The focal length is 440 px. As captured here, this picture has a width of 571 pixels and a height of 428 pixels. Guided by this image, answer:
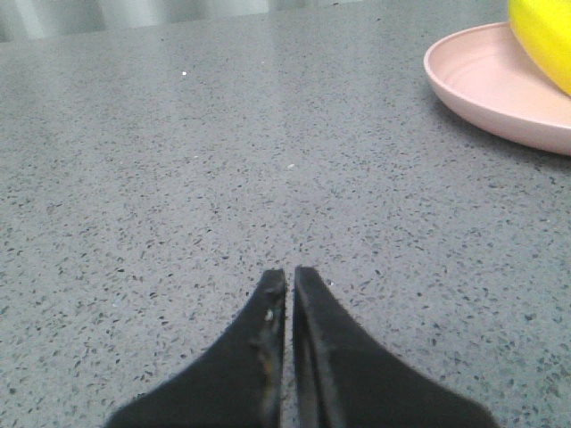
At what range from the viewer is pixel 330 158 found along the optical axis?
255 millimetres

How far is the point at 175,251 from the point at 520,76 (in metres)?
0.270

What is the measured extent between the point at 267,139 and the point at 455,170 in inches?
4.53

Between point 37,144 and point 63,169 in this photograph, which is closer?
point 63,169

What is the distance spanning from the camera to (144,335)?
0.535 feet

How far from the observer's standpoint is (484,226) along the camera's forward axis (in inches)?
7.65

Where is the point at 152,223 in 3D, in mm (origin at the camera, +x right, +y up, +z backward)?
(-67, -14, -219)

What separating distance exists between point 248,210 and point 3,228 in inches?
4.99

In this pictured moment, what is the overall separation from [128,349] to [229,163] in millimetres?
129

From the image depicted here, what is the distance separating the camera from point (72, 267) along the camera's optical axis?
19.8cm

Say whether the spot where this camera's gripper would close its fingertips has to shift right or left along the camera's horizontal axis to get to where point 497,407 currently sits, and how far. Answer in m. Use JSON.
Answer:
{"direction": "right", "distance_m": 0.062}

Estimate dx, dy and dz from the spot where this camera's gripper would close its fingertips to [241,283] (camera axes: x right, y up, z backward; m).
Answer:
(-0.018, -0.003, -0.064)

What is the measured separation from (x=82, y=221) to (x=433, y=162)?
0.187m

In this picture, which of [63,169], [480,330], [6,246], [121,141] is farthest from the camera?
[121,141]

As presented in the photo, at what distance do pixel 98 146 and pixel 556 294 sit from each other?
270 millimetres

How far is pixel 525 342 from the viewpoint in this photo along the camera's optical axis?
0.479 ft

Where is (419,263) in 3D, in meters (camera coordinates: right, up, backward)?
(0.054, -0.028, -0.180)

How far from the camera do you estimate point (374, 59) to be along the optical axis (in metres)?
0.388

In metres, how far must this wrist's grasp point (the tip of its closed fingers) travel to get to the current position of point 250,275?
0.069

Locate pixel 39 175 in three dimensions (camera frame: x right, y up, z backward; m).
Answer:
(-0.151, 0.013, -0.271)

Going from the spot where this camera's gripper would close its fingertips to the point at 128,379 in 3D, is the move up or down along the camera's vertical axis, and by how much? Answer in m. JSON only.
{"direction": "down", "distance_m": 0.028}

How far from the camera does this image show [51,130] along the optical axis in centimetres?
32.6

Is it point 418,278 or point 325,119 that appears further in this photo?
point 325,119

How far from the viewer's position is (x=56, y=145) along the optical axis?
30.4 cm

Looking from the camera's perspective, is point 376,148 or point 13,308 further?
point 376,148

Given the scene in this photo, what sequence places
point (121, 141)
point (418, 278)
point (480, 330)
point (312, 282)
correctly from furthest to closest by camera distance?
1. point (121, 141)
2. point (418, 278)
3. point (480, 330)
4. point (312, 282)

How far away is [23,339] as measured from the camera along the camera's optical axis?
167 millimetres
